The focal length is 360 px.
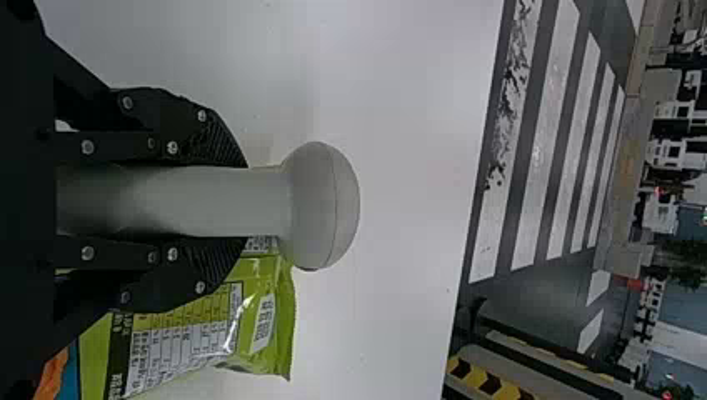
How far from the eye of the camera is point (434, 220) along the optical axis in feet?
1.56

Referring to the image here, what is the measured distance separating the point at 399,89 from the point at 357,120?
2.81 inches

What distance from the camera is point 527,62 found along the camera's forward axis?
2479 millimetres

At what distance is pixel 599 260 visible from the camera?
549.5 cm

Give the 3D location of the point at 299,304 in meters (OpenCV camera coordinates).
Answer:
(-0.055, 0.096, 0.330)

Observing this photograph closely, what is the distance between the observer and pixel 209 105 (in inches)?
9.64

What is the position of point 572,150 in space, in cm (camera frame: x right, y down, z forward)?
(215.7, -48.2, 363.6)

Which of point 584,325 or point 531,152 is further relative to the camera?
point 584,325

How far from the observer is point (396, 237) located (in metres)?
0.42

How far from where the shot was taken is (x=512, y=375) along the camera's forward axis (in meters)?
2.16

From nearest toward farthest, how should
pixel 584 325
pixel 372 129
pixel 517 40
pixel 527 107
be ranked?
pixel 372 129, pixel 517 40, pixel 527 107, pixel 584 325

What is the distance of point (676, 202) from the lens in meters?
7.24

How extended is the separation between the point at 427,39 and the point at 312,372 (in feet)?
1.23

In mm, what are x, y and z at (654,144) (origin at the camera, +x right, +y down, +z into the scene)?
(5831, -1074, 7089)

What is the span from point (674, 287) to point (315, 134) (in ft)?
48.69

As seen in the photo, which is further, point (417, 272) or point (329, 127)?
point (417, 272)

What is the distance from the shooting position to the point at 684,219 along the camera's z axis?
11.05 m

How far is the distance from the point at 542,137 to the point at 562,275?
2.10 meters

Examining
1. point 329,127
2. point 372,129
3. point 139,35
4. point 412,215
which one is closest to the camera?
point 139,35

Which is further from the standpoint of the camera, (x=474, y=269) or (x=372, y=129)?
(x=474, y=269)

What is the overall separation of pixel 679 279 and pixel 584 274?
8.95m

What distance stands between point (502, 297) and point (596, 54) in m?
2.75

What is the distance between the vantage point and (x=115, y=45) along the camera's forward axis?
0.20 meters
